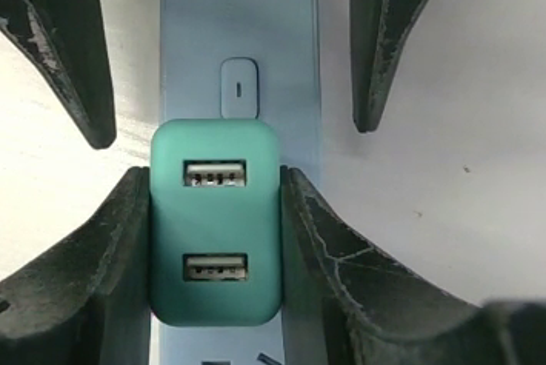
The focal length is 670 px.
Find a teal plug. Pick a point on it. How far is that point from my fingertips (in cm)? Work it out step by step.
Where the fingertips would meet: pixel (217, 179), depth: about 15.0 cm
Teal plug: pixel (216, 231), depth: about 12.6 cm
Ahead = object depth - fingertip depth = 12.6 - 15.0 = -2.4 cm
Right of the fingertips: about 0.0 cm
Down from the fingertips: about 0.7 cm
Distance = sqrt(ahead^2 + right^2 + down^2) = sqrt((-2.4)^2 + 0.0^2 + 0.7^2) = 2.5 cm
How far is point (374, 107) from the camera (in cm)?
17.1
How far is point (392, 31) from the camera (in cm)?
14.9
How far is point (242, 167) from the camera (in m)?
0.129
